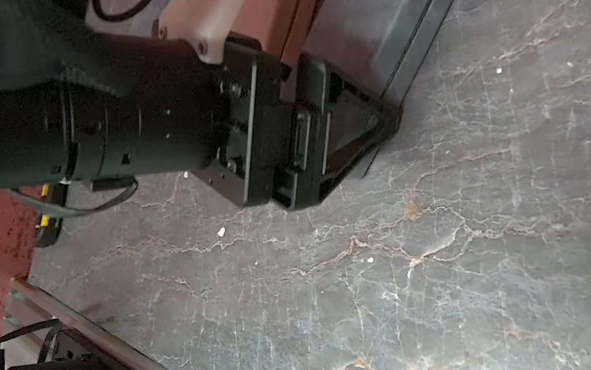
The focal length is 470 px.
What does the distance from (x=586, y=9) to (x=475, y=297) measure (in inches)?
5.65

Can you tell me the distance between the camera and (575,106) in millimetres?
197

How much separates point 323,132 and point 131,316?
1.127 feet

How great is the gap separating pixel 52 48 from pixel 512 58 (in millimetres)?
190

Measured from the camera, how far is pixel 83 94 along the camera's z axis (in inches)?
8.04

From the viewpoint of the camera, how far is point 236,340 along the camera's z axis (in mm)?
373

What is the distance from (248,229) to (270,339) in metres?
0.08

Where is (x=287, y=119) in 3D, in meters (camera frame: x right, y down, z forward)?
(-0.001, -0.028, 0.231)

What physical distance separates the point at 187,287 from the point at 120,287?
0.12 m

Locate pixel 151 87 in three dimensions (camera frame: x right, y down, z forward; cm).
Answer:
(-5.4, -3.7, 21.8)

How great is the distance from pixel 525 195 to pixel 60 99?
0.19 m

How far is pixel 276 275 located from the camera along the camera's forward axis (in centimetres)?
34.9

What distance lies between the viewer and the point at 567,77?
20.2cm

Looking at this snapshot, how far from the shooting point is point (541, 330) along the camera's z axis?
7.71 inches

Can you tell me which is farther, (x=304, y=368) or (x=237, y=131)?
(x=304, y=368)

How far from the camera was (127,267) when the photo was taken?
1.727ft

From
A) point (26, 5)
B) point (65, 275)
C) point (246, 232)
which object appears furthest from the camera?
point (65, 275)

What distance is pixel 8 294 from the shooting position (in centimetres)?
77.4

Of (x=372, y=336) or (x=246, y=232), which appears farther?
(x=246, y=232)

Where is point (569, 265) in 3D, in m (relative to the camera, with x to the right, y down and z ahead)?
(0.122, 0.034, 0.189)

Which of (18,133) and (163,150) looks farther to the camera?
(163,150)

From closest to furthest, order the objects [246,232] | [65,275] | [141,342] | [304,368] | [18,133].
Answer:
[18,133] → [304,368] → [246,232] → [141,342] → [65,275]

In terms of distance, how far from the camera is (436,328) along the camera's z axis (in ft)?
0.79
